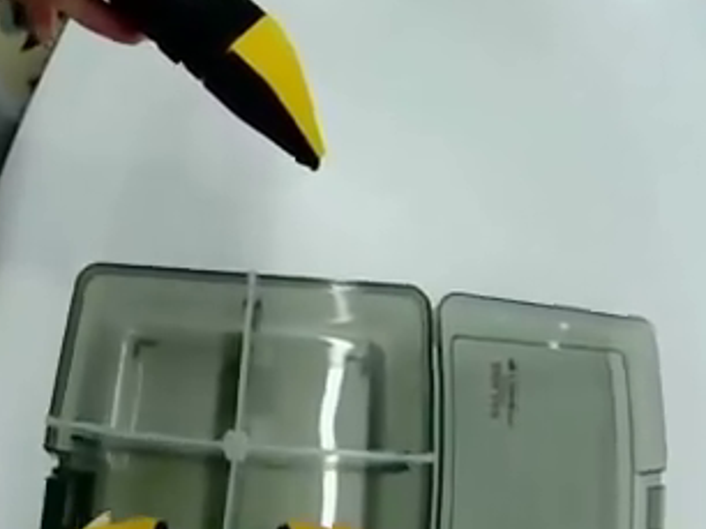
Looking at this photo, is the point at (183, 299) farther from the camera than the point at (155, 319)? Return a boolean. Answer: False
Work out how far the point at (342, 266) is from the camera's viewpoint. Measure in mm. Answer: 211
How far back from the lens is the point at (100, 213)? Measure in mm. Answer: 202
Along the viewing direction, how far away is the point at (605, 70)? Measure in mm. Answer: 336
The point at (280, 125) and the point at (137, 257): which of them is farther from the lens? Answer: point at (137, 257)
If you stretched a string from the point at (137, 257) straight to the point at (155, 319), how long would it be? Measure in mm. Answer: 31
